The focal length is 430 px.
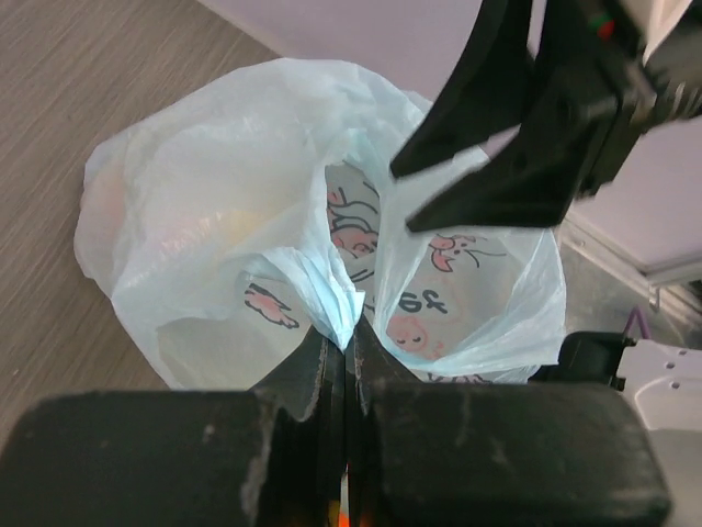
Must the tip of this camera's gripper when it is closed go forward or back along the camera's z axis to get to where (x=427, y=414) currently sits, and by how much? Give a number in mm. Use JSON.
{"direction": "back", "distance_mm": 116}

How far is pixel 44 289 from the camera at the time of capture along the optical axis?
336 mm

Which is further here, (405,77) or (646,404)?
(405,77)

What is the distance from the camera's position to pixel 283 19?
0.512 metres

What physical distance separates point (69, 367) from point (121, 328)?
0.045m

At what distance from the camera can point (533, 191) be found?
20.3 centimetres

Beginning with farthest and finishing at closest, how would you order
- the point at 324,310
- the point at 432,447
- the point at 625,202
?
the point at 625,202 → the point at 324,310 → the point at 432,447

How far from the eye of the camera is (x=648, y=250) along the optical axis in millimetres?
665

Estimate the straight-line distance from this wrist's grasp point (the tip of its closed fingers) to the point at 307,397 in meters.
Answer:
0.077

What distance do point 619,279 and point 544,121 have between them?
61.3cm

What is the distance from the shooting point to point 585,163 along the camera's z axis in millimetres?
166

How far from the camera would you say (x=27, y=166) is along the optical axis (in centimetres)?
35.7

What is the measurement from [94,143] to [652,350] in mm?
525

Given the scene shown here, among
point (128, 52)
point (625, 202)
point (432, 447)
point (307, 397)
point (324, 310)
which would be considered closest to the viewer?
point (432, 447)

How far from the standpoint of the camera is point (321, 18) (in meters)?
0.499

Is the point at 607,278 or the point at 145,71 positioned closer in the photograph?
the point at 145,71

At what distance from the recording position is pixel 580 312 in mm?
603

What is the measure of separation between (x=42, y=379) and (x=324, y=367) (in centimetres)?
32.6

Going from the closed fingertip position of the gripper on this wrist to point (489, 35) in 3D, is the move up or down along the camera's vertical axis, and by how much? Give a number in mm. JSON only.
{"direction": "up", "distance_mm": 119}

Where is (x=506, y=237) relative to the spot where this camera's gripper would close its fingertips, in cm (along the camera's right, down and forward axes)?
(10.7, -3.7, 13.9)

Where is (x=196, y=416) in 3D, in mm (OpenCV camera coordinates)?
(-12, 11, 33)

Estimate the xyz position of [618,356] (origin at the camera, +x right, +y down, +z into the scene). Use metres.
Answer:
(0.241, 0.082, 0.387)

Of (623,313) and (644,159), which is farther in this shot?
(623,313)

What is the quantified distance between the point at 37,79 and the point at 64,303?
0.683ft

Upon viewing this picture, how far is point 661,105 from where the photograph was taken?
148 millimetres

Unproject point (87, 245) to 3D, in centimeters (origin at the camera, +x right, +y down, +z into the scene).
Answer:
(-21.3, -1.6, 34.4)

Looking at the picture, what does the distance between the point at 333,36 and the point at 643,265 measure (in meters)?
0.586
